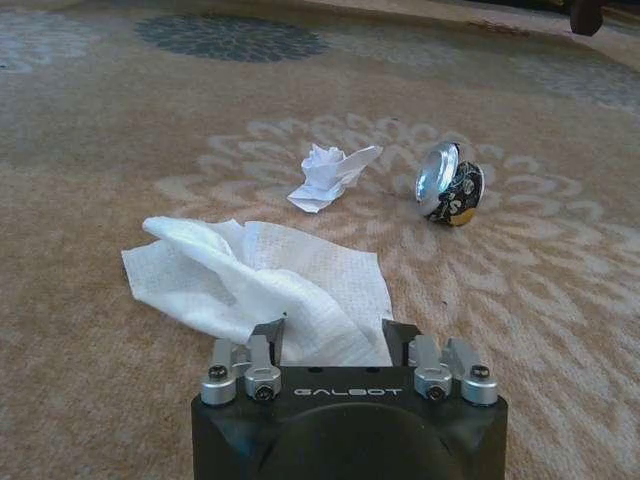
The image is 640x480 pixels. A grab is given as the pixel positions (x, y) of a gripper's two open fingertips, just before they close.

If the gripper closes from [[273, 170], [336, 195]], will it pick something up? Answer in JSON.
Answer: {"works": false, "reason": "finger_hits_object"}

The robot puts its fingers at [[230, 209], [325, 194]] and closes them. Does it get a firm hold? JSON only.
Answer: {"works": false, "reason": "finger_hits_object"}

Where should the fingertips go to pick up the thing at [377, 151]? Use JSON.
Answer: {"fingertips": [[297, 157], [375, 190]]}

